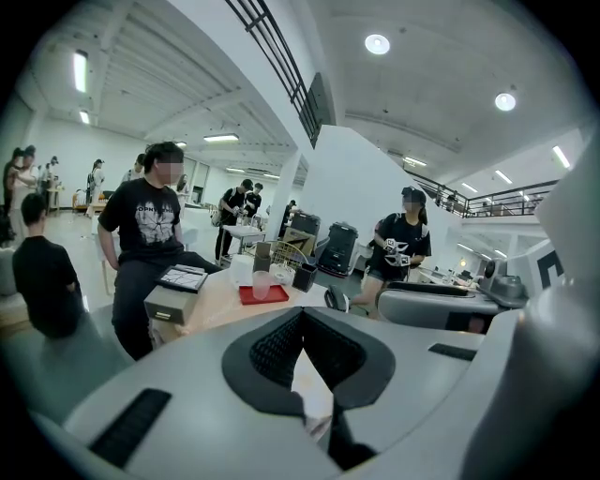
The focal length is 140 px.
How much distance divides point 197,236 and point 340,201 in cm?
297.8

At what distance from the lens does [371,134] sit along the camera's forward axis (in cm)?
446.4

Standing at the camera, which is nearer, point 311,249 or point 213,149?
point 311,249

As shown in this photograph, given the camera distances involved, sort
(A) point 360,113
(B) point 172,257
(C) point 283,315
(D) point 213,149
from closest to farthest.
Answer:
1. (C) point 283,315
2. (B) point 172,257
3. (D) point 213,149
4. (A) point 360,113

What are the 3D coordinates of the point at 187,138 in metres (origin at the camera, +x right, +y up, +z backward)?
(-3.355, 2.992, -2.965)

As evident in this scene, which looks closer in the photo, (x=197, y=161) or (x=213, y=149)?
(x=213, y=149)

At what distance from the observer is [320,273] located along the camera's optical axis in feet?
8.876

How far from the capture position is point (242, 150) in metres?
3.461

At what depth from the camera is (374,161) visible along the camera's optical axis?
2979 mm

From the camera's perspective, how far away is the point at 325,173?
10.896 ft

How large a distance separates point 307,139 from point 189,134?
10.660ft

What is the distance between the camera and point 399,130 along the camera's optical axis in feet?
13.159

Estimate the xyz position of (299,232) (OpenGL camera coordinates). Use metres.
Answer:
(-0.025, 0.123, -2.658)

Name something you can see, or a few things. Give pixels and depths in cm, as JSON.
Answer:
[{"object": "tray", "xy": [277, 295], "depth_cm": 57.4}]

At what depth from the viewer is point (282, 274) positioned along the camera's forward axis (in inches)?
28.90

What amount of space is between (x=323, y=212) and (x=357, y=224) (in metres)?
0.845

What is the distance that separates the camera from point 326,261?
2819 mm

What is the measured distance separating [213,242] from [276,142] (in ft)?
9.430
